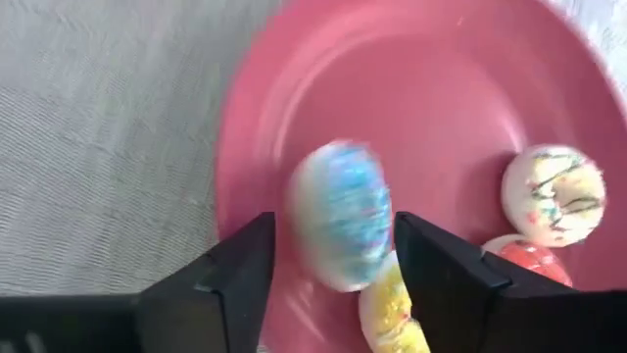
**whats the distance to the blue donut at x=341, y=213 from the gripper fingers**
~0.4 inches.

